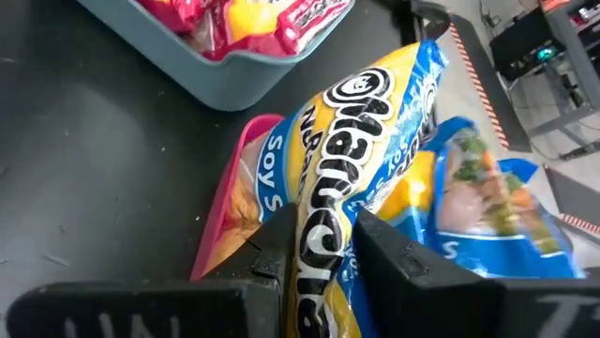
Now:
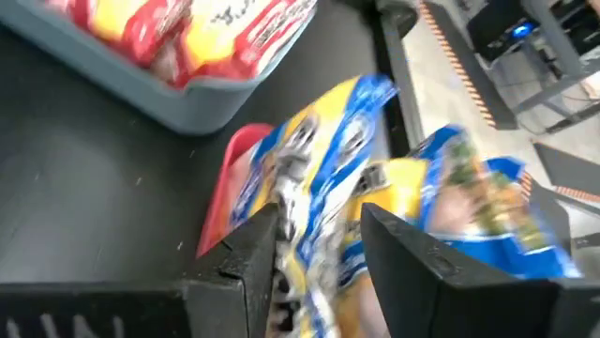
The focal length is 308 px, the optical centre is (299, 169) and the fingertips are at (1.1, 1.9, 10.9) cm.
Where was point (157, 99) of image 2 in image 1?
[194, 67]
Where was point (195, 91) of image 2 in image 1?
[235, 61]
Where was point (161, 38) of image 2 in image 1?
[204, 8]
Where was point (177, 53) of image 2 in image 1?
[216, 27]
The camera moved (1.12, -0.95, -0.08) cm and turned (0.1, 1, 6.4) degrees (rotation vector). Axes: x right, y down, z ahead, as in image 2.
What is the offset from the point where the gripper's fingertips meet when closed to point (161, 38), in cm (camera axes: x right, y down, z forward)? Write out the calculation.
Match in image 1: (204, 8)
Lens distortion: small
With the camera's turn undone = (204, 8) rotated by (-0.1, -1, -6.4) degrees = (181, 20)
Parallax in x = 181 - 161 = 20 px
Pixels from centre = 181 - 299 = -118 px
Depth = (focal length · move right - pixels from centre · move ahead) / parallax = (308 · 1.12 - (-118) · (-0.08)) / 20 = (344.96 - 9.44) / 20 = 335.52 / 20 = 16.8 cm
Right of the camera = (x - centre x) · depth / focal length = (161 - 299) · 16.8 / 308 = -7.5 cm
Down from the camera = (y - centre y) · depth / focal length = (38 - 169) · 16.8 / 308 = -7.1 cm
From the fingertips = (right, down, depth) - fingertips = (-7.5, -7.1, 16.8) - (1.1, 1.9, 10.9) = (-8.6, -9.0, 5.9) cm
If I closed now, would that point be between the fingertips? no
